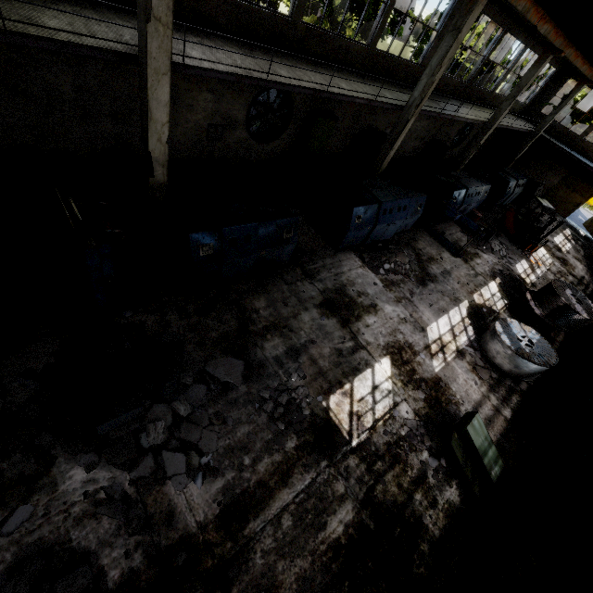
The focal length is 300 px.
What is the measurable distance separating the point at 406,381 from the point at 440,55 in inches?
447

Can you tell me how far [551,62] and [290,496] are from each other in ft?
107

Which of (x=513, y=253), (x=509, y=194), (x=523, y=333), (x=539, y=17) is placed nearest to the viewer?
(x=523, y=333)

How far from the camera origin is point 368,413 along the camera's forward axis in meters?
7.44

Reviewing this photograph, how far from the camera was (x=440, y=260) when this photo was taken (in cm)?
1358

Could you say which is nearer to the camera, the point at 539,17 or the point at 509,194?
the point at 539,17

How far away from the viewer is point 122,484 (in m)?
4.99

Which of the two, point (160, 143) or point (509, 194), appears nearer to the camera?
point (160, 143)

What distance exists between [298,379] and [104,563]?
4.56 m

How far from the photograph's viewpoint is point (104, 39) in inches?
218

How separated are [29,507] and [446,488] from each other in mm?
8036

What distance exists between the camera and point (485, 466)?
704cm

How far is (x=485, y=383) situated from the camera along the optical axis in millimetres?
9633

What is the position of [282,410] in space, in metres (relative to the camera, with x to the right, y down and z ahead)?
(-0.32, 2.56, 6.63)

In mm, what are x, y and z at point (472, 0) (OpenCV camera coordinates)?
(5612, -9462, 9477)

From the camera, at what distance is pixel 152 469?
17.2ft

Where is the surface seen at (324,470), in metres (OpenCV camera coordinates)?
(0.60, 3.66, 6.25)

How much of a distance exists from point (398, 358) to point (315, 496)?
15.1ft

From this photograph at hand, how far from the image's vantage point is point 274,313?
27.4ft

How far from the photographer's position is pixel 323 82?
31.8 feet

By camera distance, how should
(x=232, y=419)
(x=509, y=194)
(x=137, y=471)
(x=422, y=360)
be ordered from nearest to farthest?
(x=137, y=471)
(x=232, y=419)
(x=422, y=360)
(x=509, y=194)

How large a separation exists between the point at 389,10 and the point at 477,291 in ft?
38.1

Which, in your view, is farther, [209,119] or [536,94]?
[536,94]
